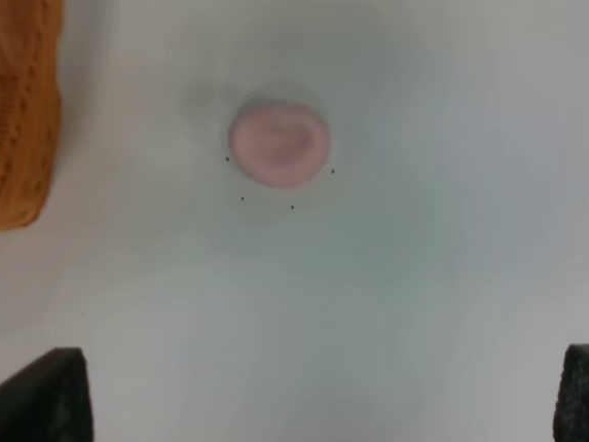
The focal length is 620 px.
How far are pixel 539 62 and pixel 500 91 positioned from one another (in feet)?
0.13

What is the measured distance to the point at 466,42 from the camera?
47.4 cm

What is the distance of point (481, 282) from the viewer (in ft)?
1.35

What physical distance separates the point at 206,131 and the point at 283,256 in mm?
110

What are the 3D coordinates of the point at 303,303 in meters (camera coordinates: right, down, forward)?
(0.006, 0.054, 0.410)

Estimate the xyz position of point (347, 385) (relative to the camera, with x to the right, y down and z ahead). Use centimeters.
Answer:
(3.4, 10.4, 39.3)

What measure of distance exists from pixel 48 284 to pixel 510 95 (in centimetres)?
34.8

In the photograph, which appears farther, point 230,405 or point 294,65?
point 294,65

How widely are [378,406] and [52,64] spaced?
11.57 inches

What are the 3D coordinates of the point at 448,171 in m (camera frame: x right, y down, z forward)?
(0.108, -0.035, 0.438)

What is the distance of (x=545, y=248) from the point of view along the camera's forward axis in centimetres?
41.8

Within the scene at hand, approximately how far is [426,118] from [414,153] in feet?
0.10

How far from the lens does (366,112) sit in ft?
1.50

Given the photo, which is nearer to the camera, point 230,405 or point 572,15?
point 230,405

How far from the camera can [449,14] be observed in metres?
0.48

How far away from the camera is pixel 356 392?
1.284 feet

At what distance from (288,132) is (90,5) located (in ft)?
0.66

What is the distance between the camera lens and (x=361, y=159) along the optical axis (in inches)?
17.44

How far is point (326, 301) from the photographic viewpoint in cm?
41.0

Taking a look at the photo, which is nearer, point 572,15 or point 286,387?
point 286,387

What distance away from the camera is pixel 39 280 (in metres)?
0.42
